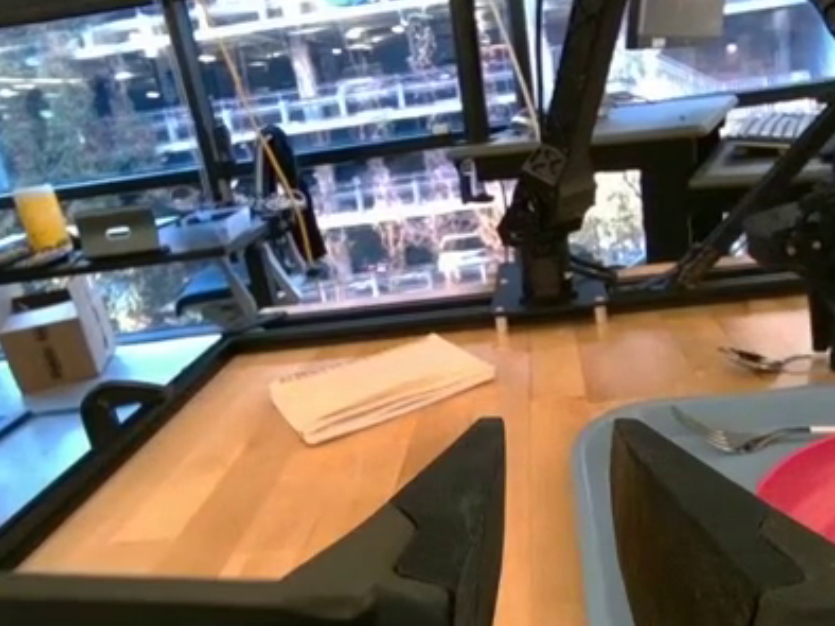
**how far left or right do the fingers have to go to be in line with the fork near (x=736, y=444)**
That's 6.3 inches to the right.

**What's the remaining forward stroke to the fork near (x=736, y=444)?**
Looks like 12.9 inches.

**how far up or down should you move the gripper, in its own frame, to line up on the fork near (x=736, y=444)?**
You'd move 7.4 inches down.

